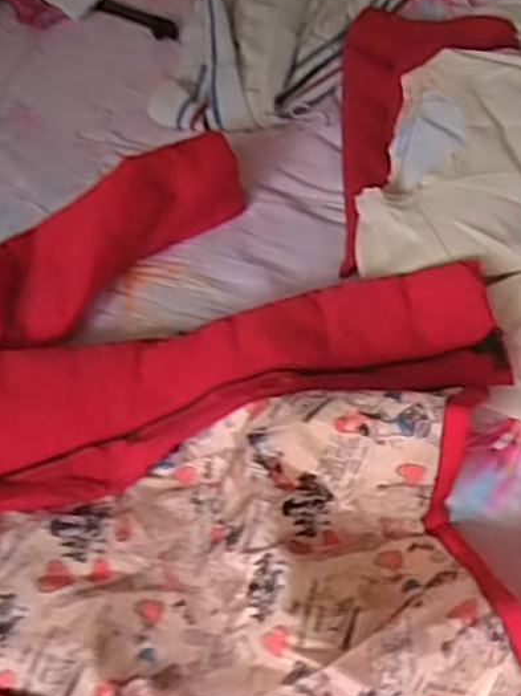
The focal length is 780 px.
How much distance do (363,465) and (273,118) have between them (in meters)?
0.57

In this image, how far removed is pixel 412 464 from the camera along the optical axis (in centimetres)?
68.7

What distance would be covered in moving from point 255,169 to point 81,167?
9.53 inches

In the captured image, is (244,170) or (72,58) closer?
(244,170)

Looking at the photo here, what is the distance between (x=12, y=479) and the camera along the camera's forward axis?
2.672 ft

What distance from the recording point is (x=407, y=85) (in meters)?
0.99

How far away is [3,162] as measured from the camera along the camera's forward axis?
1115 millimetres

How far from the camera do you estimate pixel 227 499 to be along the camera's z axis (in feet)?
2.47

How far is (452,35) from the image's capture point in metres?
1.07

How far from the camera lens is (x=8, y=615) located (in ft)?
2.36

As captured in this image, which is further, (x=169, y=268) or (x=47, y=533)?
(x=169, y=268)

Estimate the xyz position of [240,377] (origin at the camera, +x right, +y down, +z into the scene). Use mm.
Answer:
(-19, 28, 790)

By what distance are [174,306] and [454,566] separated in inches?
17.26

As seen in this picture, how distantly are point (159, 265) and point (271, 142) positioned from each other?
251mm

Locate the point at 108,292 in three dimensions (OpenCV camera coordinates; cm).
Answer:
(-18.0, -6.8, 95.0)

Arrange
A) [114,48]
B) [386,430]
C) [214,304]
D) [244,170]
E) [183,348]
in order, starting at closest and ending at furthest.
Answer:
1. [386,430]
2. [183,348]
3. [214,304]
4. [244,170]
5. [114,48]

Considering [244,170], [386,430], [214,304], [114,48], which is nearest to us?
[386,430]

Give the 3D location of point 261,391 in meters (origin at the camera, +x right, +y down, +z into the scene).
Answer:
(0.002, 0.041, 0.748)

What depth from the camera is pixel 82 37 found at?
122.0 cm

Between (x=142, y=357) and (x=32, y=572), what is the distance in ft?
0.75

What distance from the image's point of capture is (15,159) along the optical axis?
111.2cm

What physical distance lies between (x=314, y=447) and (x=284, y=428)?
32 millimetres
